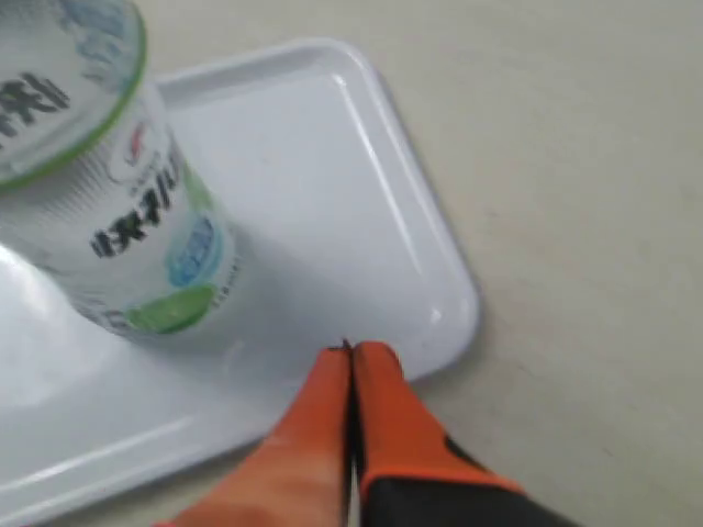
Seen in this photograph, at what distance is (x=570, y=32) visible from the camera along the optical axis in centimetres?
33.2

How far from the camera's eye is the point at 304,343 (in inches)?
9.84

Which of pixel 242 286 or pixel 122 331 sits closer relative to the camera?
pixel 122 331

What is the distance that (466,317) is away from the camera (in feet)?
0.819

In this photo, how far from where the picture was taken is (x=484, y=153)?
296 millimetres

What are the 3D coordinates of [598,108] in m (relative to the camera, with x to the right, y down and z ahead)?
(0.140, -0.075, 0.309)

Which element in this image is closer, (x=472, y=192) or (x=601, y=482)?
(x=601, y=482)

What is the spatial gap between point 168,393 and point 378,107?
0.600ft

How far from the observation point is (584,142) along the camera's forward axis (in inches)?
11.79

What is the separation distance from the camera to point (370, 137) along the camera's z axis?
297 millimetres

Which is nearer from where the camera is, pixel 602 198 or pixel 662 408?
pixel 662 408

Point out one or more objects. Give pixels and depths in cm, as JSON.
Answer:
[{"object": "tray", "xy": [363, 220], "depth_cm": 27.7}]

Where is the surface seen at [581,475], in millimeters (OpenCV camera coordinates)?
(98, 100, 232)

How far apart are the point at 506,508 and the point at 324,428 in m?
0.030

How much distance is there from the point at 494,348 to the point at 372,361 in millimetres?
163

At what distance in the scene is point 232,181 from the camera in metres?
0.286

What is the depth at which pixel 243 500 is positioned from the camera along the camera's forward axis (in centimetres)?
6.4

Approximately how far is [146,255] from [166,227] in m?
0.011
